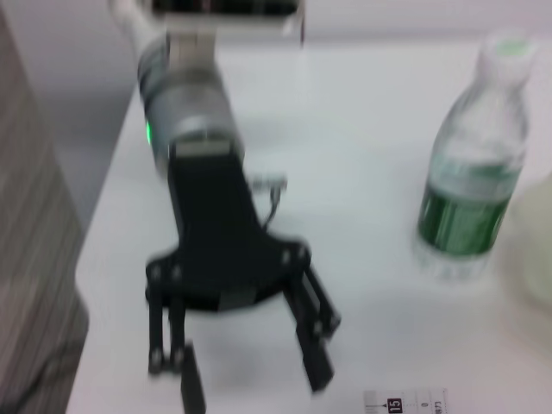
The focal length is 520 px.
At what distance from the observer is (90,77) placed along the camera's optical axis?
762 mm

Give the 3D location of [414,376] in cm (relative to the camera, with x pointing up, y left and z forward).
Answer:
(-11.2, -8.9, 35.2)

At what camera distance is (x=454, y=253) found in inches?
15.26

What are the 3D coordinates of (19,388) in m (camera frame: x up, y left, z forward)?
(-0.414, 0.603, 1.210)

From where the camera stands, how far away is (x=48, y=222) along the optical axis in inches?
63.60

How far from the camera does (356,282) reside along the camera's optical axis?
1.353 feet

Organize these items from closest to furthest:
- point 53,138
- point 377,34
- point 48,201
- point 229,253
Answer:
point 229,253
point 377,34
point 53,138
point 48,201

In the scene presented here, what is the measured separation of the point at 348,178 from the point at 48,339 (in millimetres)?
1086

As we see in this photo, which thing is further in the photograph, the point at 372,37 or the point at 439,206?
the point at 372,37

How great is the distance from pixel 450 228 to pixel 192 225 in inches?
7.62

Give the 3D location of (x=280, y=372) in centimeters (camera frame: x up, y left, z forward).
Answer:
(-11.1, 0.1, 35.6)

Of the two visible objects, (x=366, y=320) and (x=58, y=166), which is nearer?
(x=366, y=320)

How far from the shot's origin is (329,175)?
20.22 inches

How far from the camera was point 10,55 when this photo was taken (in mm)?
2418

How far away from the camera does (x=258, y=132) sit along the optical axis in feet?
1.874

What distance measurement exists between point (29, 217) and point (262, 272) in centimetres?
156.4

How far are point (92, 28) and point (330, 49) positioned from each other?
323mm

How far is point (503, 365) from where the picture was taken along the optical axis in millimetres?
357

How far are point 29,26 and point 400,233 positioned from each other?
57.8 cm

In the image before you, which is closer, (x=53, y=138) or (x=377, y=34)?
(x=377, y=34)

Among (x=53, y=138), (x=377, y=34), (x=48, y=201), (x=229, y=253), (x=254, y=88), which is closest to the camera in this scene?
(x=229, y=253)

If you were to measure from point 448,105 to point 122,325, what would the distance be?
42.8 centimetres

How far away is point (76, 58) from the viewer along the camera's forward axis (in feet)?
2.435
